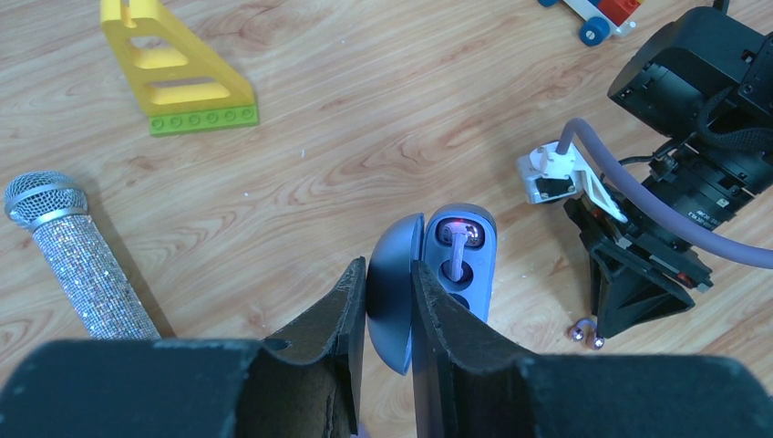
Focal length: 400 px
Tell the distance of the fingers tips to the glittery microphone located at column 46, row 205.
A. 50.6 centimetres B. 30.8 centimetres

B.

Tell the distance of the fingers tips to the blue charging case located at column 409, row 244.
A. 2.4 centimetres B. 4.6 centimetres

A.

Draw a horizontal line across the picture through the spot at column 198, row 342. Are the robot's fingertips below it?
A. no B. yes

A.

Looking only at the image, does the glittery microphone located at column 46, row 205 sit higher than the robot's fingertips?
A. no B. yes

B.

